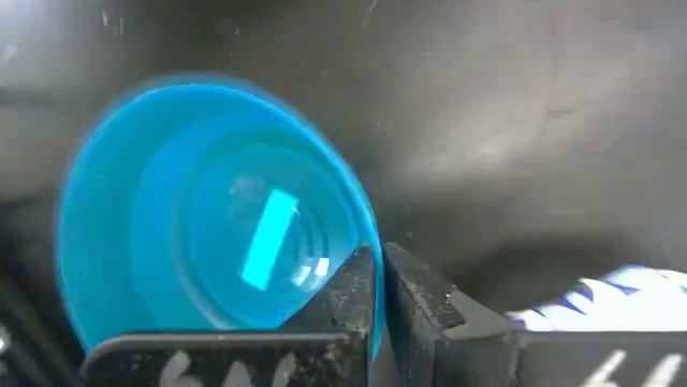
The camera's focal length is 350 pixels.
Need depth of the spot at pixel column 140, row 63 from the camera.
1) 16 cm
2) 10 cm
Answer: 1
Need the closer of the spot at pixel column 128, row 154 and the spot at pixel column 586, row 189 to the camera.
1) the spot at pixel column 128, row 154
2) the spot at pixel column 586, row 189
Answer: 1
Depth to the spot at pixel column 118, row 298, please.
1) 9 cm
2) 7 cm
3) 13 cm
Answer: 3
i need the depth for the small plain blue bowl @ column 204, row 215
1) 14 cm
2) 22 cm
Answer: 1
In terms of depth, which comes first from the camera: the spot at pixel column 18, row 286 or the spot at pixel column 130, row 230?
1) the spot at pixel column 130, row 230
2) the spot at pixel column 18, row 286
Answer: 1
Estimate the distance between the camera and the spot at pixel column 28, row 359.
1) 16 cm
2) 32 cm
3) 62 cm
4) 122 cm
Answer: 1
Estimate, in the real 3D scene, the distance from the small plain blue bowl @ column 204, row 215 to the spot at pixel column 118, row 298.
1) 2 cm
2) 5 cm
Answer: 2
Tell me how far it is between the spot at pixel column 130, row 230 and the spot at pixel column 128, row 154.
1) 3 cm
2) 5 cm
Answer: 1
